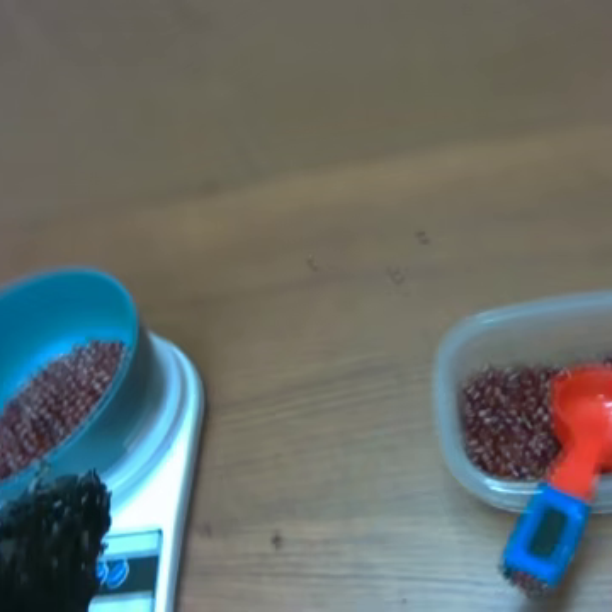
The scale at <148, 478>, left of the hand or right of it?
Answer: left
The bowl at <563, 330>, left of the hand or right of it?
Answer: right
From the fingertips, how far forward (along the gripper axis) is the bowl at <563, 330>?
Answer: The bowl at <563, 330>: 23.4cm.
How much further along its pointing direction must the tool tip go to reach the level of the scale?
Answer: I'd say 21.8cm.
